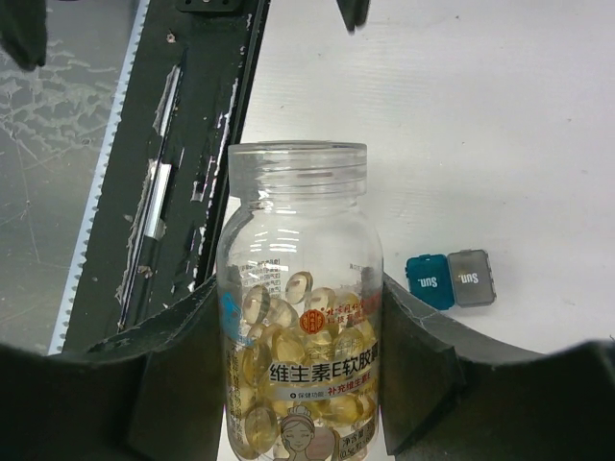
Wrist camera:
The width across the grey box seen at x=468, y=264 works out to three centimetres.
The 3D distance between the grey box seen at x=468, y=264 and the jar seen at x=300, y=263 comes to twenty-one centimetres.
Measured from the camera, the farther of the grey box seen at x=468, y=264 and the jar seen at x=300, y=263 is the grey box.
